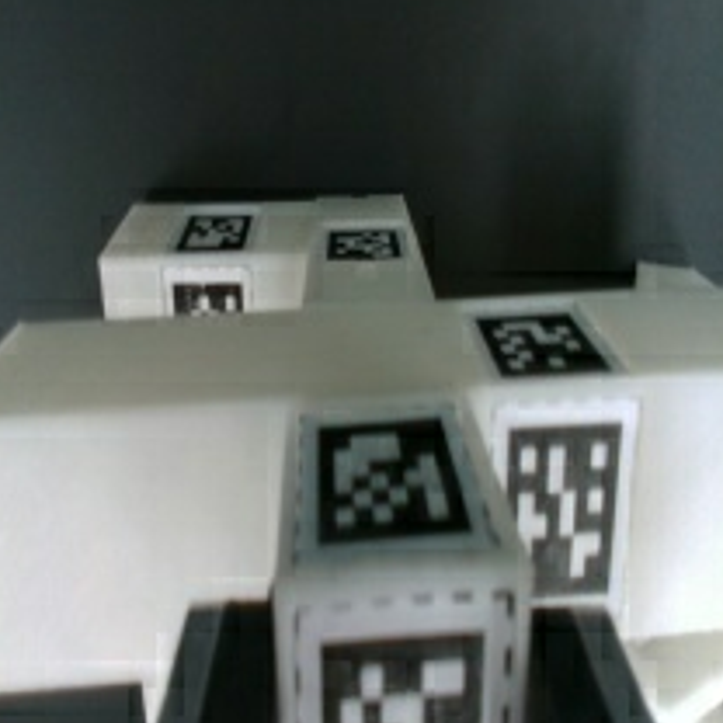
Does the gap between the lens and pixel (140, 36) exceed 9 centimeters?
Yes.
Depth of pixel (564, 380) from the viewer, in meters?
Roughly 0.094 meters.
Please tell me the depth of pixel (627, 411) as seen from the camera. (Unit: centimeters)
Roughly 9.3 centimeters.
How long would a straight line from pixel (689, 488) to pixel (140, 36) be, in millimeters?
Roughly 165 millimeters.
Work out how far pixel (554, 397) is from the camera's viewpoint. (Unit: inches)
Roughly 3.6 inches.
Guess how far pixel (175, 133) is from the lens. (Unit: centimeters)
Roughly 18.0 centimeters.
